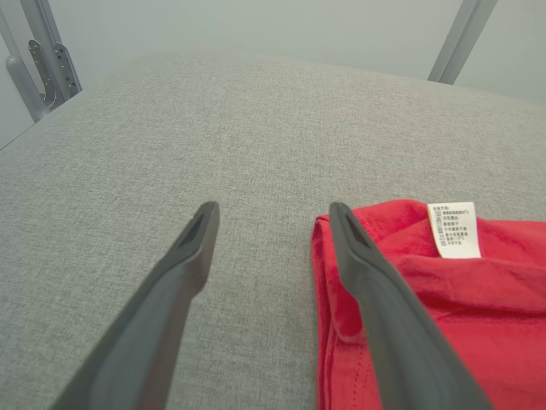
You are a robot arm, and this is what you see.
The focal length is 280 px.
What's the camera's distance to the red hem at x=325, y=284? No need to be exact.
It's about 15 centimeters away.

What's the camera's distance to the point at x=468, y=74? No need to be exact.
It's about 68 centimeters away.

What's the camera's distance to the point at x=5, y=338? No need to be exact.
It's about 13 centimeters away.

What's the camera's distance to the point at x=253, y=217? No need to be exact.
It's about 18 centimeters away.

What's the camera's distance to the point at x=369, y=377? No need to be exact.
It's about 13 centimeters away.

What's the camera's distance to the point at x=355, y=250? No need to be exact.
It's about 8 centimeters away.

